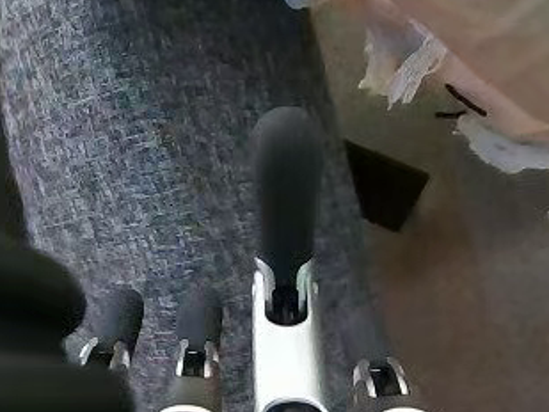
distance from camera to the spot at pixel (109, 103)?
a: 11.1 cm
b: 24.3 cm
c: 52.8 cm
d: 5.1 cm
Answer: b
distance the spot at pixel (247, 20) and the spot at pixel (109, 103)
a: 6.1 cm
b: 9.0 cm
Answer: b
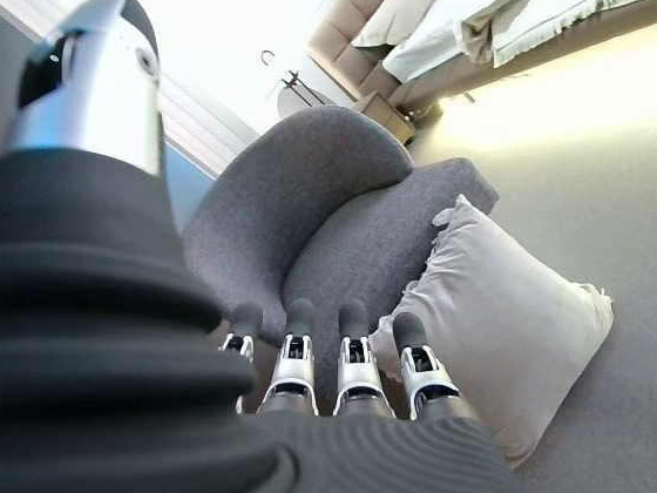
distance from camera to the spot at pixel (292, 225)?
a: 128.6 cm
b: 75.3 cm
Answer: a
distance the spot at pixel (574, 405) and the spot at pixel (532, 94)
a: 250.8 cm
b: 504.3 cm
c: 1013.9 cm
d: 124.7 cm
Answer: d
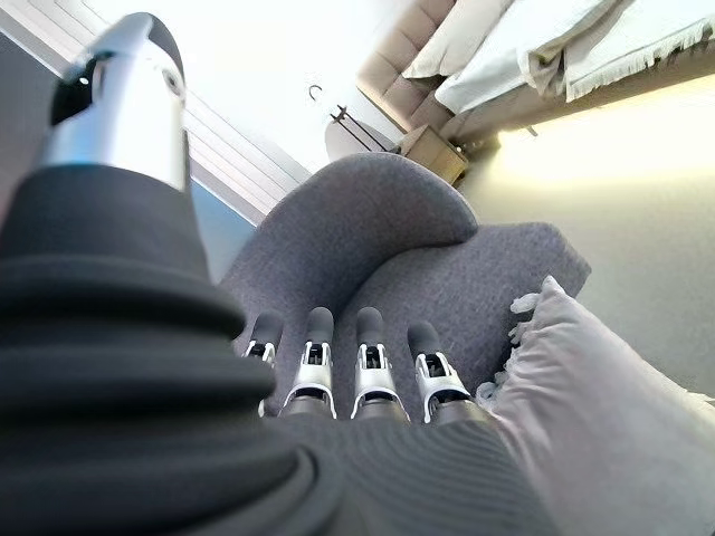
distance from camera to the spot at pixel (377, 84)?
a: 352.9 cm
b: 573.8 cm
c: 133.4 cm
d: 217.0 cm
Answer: d
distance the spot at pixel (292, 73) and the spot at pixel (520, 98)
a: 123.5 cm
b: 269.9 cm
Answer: a
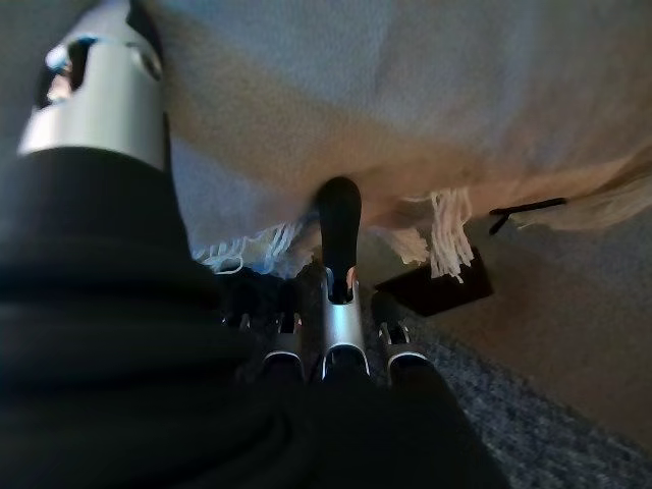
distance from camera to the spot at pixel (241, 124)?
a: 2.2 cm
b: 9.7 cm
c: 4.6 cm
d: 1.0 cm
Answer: b
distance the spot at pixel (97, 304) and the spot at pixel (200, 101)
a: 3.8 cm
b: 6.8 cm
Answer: b
